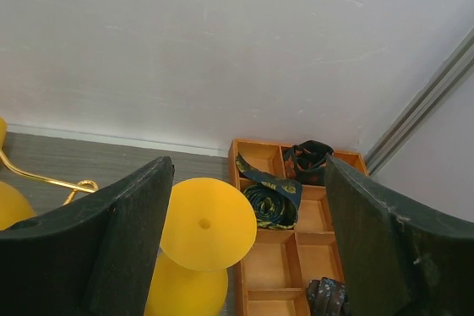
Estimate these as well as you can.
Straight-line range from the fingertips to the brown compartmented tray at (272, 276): 403 millimeters.
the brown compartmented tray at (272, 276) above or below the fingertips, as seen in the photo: Below.
